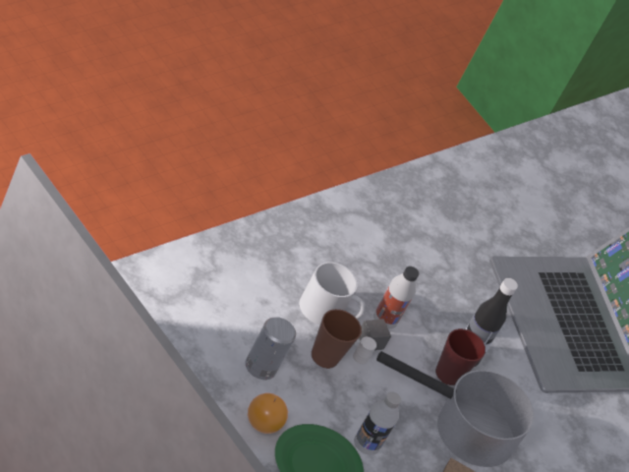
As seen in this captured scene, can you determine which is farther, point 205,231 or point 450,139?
point 450,139

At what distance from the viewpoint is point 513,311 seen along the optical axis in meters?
5.44

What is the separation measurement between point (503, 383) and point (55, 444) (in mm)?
933

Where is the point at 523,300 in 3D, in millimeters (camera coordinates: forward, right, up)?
(5467, 436, -134)

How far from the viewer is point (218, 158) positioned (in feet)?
21.39

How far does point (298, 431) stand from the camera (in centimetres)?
501.5

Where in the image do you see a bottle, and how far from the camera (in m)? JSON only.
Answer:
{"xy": [377, 425], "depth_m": 4.993}

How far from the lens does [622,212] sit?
577.5 cm

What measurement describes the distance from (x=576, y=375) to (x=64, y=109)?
5.524 ft

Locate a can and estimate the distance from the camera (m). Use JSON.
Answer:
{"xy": [270, 348], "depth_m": 5.018}

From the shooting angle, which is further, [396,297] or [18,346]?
[396,297]

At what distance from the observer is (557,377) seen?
5353 mm

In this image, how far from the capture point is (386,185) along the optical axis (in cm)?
557.4

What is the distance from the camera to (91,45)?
6.63m

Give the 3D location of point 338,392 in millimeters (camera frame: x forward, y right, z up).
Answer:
(5135, 47, -308)

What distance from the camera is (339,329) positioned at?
5.17 meters

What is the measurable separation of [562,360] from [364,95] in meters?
1.64

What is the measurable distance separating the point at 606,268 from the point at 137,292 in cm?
107.0
